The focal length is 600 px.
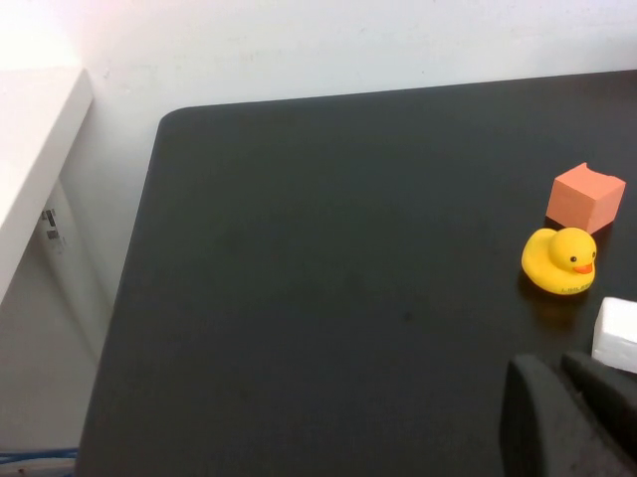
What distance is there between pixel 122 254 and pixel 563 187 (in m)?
0.578

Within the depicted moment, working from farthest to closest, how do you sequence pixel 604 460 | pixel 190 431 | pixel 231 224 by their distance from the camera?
pixel 231 224 → pixel 190 431 → pixel 604 460

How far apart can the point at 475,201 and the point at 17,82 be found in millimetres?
489

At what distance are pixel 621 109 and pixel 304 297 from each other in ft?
1.348

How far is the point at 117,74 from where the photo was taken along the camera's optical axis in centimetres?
66.7

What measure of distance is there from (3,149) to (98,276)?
31.8 centimetres

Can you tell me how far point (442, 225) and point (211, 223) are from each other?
0.637 feet

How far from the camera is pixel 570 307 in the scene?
41.6 centimetres

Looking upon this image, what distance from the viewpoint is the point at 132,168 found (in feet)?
2.434

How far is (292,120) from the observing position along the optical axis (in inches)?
25.80

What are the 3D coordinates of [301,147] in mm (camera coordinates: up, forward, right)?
(98, 609, -20)

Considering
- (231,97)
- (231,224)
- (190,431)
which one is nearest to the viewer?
(190,431)

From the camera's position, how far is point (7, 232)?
0.458m

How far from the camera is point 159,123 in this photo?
669 mm

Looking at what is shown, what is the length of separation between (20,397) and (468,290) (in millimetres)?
684

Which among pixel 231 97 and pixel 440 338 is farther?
pixel 231 97

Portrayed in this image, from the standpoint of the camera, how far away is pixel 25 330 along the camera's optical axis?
0.780 metres

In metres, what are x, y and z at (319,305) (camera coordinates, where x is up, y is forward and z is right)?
(-0.044, 0.432, -0.001)

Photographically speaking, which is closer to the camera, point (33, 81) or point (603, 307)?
point (603, 307)

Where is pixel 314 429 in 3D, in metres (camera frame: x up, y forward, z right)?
(-0.109, 0.355, -0.004)

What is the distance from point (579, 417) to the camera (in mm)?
89

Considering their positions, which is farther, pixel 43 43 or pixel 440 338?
pixel 43 43

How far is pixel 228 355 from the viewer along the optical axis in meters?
0.401
